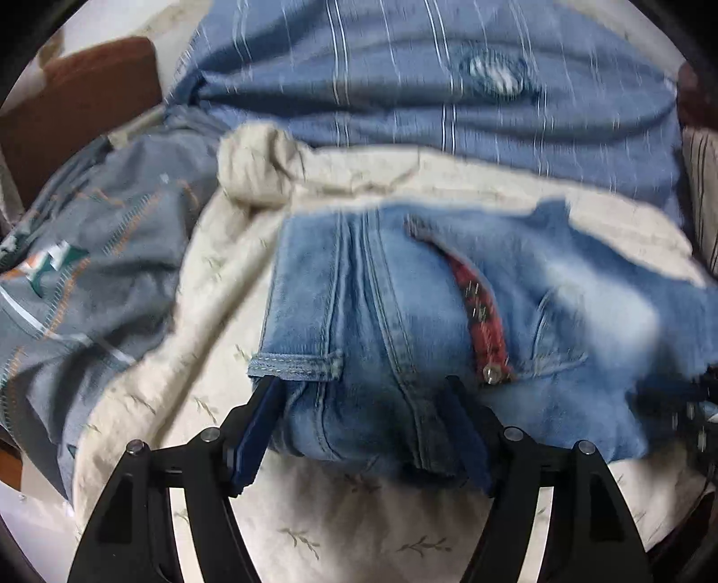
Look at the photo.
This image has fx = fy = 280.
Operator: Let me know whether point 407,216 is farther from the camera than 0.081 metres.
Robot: Yes.
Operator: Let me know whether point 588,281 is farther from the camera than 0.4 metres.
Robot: No.
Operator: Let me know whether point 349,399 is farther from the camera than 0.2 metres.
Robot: No.
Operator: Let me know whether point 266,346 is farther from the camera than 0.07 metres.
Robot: Yes.
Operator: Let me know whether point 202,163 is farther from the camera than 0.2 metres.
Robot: Yes.
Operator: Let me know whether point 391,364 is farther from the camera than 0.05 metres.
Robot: Yes.
